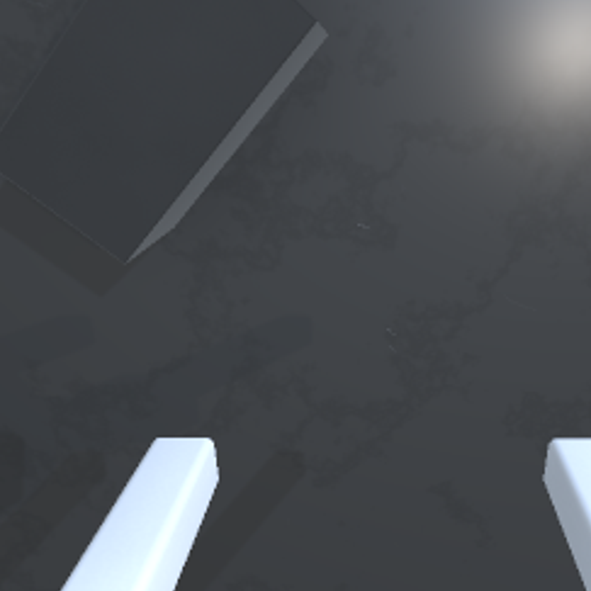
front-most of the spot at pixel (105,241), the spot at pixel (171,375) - The spot at pixel (105,241)
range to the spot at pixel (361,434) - 28.9 cm
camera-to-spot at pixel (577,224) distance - 23.0 cm
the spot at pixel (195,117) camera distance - 18.7 cm
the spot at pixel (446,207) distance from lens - 23.7 cm
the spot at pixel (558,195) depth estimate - 22.7 cm
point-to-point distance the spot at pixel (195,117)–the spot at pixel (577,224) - 17.3 cm
